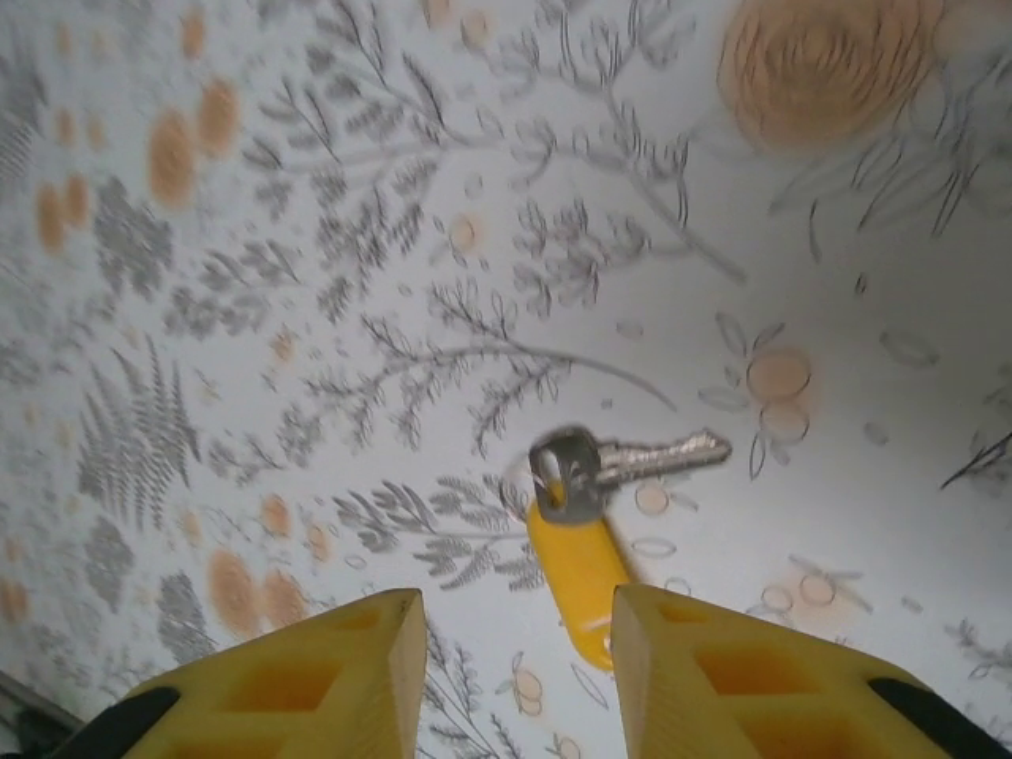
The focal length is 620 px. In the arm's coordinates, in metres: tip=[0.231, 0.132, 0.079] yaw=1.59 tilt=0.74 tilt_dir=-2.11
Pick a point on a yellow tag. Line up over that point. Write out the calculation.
Yellow tag: at (573, 560)
Where the gripper would land: (686, 510)
Gap right in the image: about -0.028 m
Gap up in the image: about -0.016 m
Image right, in the arm's axes = (cos(yaw), sin(yaw)) = (cos(1.59), sin(1.59)) = (-0.019, 1.000)
Image up, in the arm's axes = (-sin(yaw), cos(yaw)) = (-1.000, -0.019)
Move = gap right * image right + gap up * image up = -0.028 * (-0.019, 1.000) + (-0.016) * (-1.000, -0.019) = (0.017, -0.028) m
Goal = tip + move = (0.231, 0.132) + (0.017, -0.028) = (0.248, 0.104) m
Length of the move = sqrt(0.017^2 + (-0.028)^2) = 0.033 m
Lined up already (within 0.02 m)? 0.033 >= 0.02, so no
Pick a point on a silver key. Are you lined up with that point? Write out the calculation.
Silver key: at (633, 462)
Where the gripper would land: (686, 510)
Gap right in the image: about -0.013 m
Gap up in the image: about 0.010 m
Image right, in the arm's axes = (cos(yaw), sin(yaw)) = (cos(1.59), sin(1.59)) = (-0.019, 1.000)
Image up, in the arm's axes = (-sin(yaw), cos(yaw)) = (-1.000, -0.019)
Move = gap right * image right + gap up * image up = -0.013 * (-0.019, 1.000) + 0.010 * (-1.000, -0.019) = (-0.010, -0.013) m
Goal = tip + move = (0.231, 0.132) + (-0.010, -0.013) = (0.221, 0.119) m
Length of the move = sqrt((-0.010)^2 + (-0.013)^2) = 0.016 m
Lined up (within 0.02 m)? 0.016 < 0.02, so yes
